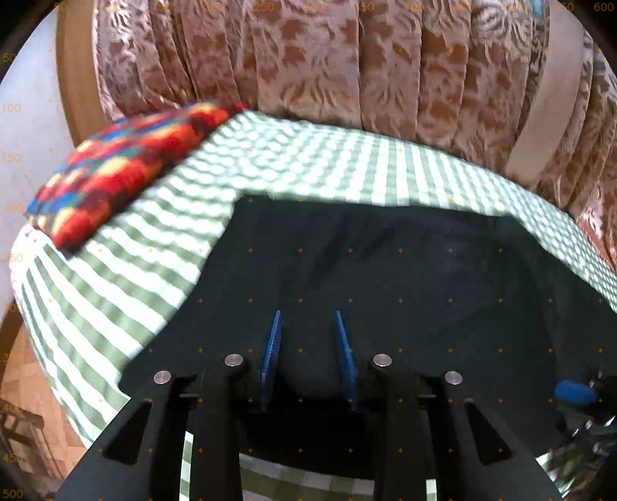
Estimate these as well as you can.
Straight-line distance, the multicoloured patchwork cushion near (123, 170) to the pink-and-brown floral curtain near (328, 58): 36 centimetres.
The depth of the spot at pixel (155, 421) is 4 centimetres.
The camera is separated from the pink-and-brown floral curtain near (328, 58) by 29 centimetres.
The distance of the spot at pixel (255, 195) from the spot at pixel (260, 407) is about 20 centimetres.
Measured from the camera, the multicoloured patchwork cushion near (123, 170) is 23 centimetres away.
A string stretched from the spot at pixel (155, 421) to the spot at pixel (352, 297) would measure 14 centimetres.
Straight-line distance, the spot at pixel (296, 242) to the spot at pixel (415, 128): 36 centimetres.
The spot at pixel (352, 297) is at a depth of 16 centimetres.
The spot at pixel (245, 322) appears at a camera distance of 15 centimetres.
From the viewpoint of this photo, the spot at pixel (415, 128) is 37 centimetres away.
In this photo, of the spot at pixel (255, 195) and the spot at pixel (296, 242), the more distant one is the spot at pixel (255, 195).
